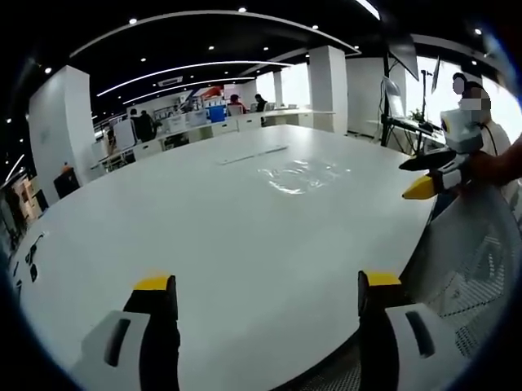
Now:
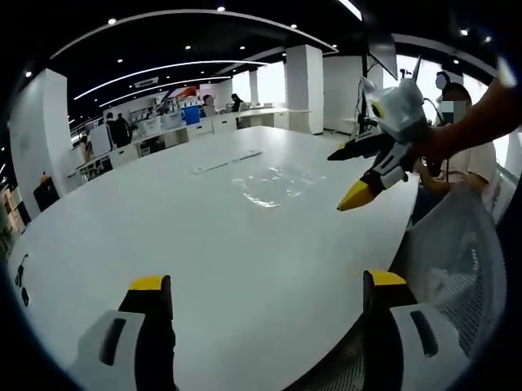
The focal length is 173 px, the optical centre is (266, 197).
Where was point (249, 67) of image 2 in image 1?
[272, 68]
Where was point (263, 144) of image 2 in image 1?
[288, 139]
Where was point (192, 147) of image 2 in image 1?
[217, 141]
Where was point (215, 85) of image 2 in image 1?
[239, 85]
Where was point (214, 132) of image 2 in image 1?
[239, 130]
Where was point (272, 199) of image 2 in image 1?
[298, 187]
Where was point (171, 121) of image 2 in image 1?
[196, 119]
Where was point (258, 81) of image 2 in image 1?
[283, 81]
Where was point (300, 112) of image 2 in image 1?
[324, 114]
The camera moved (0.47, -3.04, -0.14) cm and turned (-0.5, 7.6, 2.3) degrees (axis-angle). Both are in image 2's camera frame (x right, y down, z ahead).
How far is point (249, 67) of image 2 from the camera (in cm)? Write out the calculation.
Same point in image 1: (272, 68)
Lens distortion: too large to triangulate
Estimated depth: about 543.5 cm
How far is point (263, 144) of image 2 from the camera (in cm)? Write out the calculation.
Same point in image 1: (288, 139)
Lens distortion: small
Corrected for the turn = (288, 139) rotated by (0.5, -7.6, -2.3) degrees = (263, 137)
Parallax in y = 137 - 144 = -7 px, too small to triangulate
Estimated depth: about 85.3 cm
